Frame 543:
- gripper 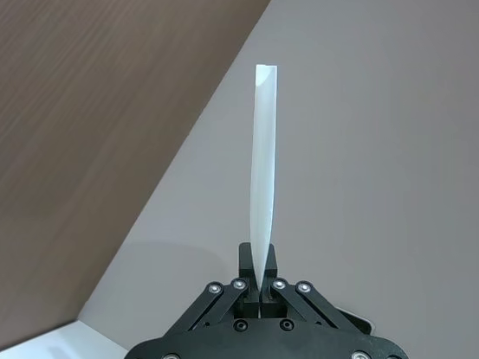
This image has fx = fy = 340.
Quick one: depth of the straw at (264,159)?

15.5cm

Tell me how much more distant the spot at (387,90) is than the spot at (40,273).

15.6cm

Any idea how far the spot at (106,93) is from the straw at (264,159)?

33.0cm

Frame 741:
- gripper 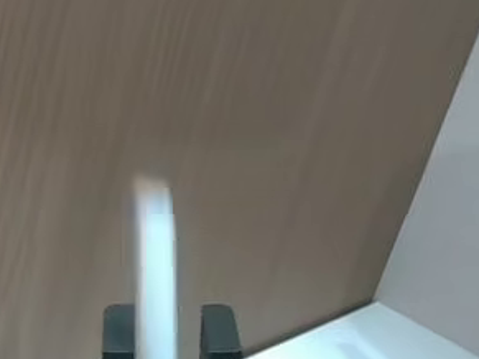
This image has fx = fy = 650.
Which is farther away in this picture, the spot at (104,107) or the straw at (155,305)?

The spot at (104,107)

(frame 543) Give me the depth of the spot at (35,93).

31.3cm

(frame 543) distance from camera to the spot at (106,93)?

41.8cm

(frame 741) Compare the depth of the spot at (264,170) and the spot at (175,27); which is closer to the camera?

The spot at (175,27)

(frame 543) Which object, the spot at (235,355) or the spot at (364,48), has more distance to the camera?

The spot at (364,48)

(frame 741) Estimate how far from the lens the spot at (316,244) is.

61.7cm

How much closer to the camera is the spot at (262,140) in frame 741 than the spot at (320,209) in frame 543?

18.9cm

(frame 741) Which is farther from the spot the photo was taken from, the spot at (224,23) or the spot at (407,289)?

The spot at (407,289)

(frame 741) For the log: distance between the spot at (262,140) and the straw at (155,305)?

30.6cm

